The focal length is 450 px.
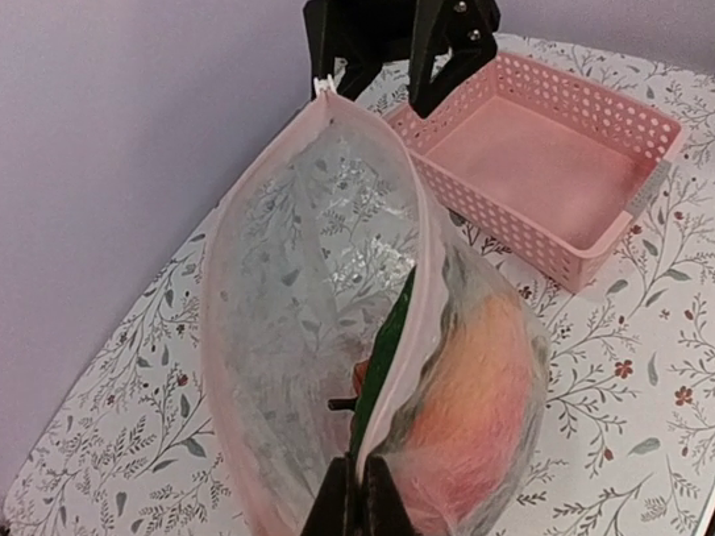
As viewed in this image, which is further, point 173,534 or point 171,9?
point 171,9

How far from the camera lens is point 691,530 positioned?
0.821 ft

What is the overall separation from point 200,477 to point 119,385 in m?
0.197

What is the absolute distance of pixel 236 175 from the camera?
0.693m

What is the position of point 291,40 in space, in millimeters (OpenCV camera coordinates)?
(-111, -382, 683)

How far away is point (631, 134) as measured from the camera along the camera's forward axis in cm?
42.6

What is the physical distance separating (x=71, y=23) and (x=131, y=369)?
0.449m

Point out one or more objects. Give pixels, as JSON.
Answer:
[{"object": "pink zipper", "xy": [418, 336]}]

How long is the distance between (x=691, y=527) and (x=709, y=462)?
5.6cm

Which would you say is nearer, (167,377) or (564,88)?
(564,88)

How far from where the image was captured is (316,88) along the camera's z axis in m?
0.229

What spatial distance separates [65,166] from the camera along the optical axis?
0.470 metres

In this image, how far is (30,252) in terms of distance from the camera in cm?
46.5

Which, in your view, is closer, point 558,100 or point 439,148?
point 558,100

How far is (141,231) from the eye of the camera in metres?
0.591

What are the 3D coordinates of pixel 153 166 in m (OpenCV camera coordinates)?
(-0.286, -0.140, 0.573)

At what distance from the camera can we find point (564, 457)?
327mm

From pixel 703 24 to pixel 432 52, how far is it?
0.612 metres
